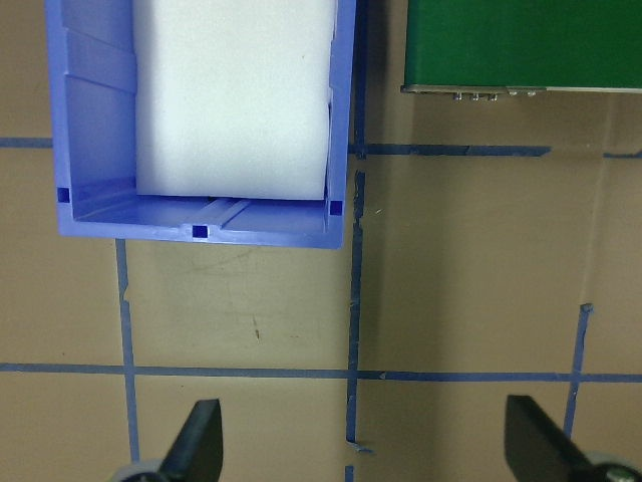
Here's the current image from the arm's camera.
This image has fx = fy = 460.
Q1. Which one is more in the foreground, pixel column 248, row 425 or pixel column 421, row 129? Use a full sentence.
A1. Of pixel column 248, row 425 and pixel column 421, row 129, the shallower in depth is pixel column 421, row 129.

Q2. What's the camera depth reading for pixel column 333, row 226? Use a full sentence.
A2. The camera sees pixel column 333, row 226 at a depth of 33.6 centimeters.

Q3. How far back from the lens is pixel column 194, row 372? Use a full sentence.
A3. The camera depth at pixel column 194, row 372 is 50.8 centimeters.

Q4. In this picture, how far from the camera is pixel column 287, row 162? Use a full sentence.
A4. The depth of pixel column 287, row 162 is 42.6 centimeters.

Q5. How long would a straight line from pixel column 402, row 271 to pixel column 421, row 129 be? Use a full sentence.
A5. The vector from pixel column 402, row 271 to pixel column 421, row 129 has a length of 14.3 centimeters.

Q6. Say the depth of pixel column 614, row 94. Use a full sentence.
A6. Looking through the camera, pixel column 614, row 94 is about 43.6 centimeters away.

